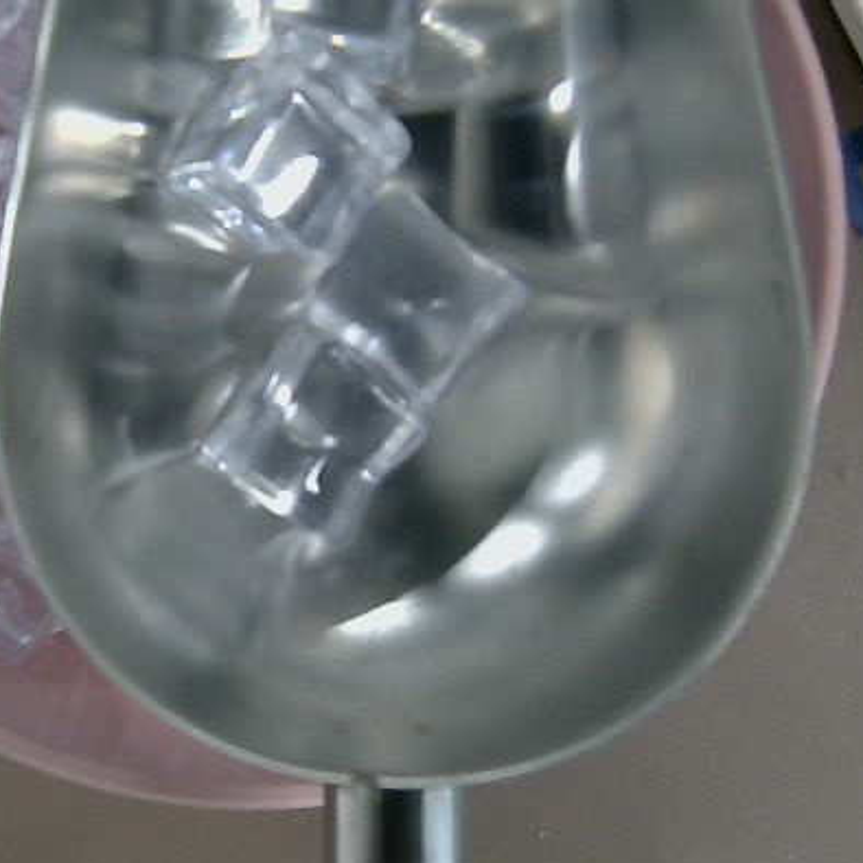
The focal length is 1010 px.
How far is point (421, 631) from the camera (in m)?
0.125
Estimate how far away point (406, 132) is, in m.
0.142
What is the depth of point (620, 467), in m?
0.128
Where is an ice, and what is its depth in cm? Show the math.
Pixel: (290, 152)
Edges: (218, 94), (362, 211)
Apparent span = sqrt((362 - 218)^2 + (211 - 94)^2) = 186 px
Physical span: about 2.5 cm
Depth = focal length * physical span / apparent span = 1010 * 2.5 / 186 = 13.6 cm
